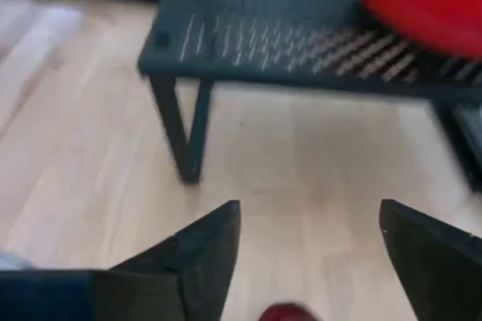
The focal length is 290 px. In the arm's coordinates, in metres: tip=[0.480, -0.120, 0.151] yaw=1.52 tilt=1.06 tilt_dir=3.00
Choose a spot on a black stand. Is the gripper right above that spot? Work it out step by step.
Black stand: pixel (187, 150)
Where the gripper would land: (268, 305)
Gap right in the picture ≈ -0.073 m
Gap up in the picture ≈ 0.098 m
Picture right, in the arm's axes = (cos(yaw), sin(yaw)) = (cos(1.52), sin(1.52)) = (0.051, 0.999)
Picture up, in the arm's axes = (-sin(yaw), cos(yaw)) = (-0.999, 0.051)
Move = gap right × picture right + gap up × picture up = -0.073 × (0.051, 0.999) + 0.098 × (-0.999, 0.051) = (-0.102, -0.068) m
Target = tip + move = (0.480, -0.120) + (-0.102, -0.068) = (0.378, -0.188) m
Length of the move = √((-0.102)² + (-0.068)²) = 0.123 m
Lined up (within 0.02 m)? 0.123 ≥ 0.02, so no
